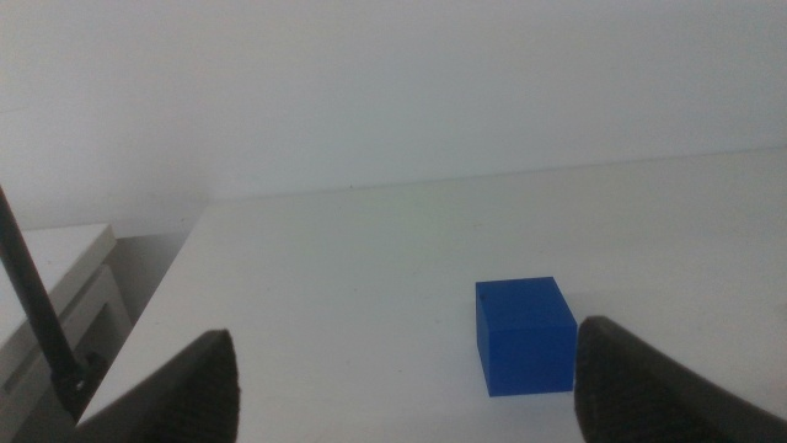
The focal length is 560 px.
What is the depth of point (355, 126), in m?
0.62
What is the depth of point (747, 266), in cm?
44.5
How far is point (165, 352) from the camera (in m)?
0.42
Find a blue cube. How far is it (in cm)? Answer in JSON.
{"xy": [525, 324], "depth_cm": 32.7}
